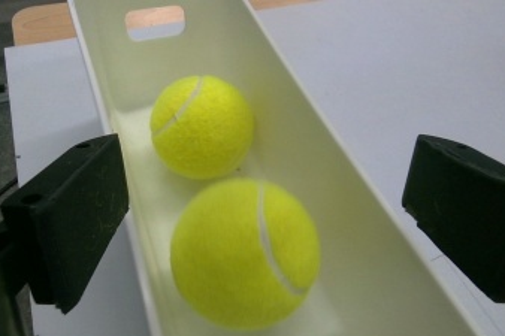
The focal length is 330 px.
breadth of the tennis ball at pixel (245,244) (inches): 2.7
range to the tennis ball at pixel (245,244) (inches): 5.4
